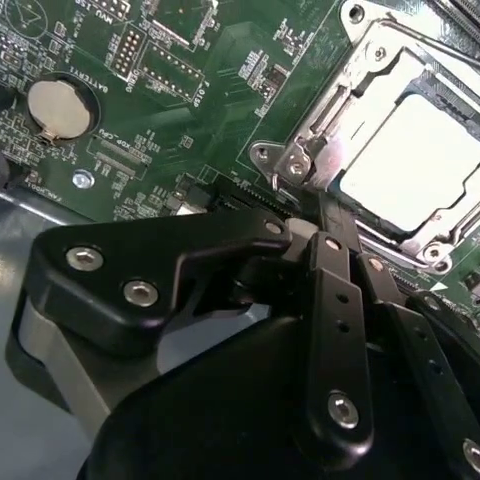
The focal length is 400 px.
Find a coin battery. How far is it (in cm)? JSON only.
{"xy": [60, 109], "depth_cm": 13.3}
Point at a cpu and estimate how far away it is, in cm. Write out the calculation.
Position in the image: (411, 165)
Endpoints: (378, 214), (454, 119)
Span in pixels = √((454 − 378)² + (214 − 119)²) = 122 px
Physical span ≈ 4.4 cm
Distance = focal length × physical span ÷ span in pixels = 400 × 4.4 ÷ 122 = 14.4 cm
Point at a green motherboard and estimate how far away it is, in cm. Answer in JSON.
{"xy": [182, 60], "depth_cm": 13.2}
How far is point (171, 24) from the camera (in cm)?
12.6
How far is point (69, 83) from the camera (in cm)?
13.0
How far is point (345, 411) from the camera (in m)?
0.063
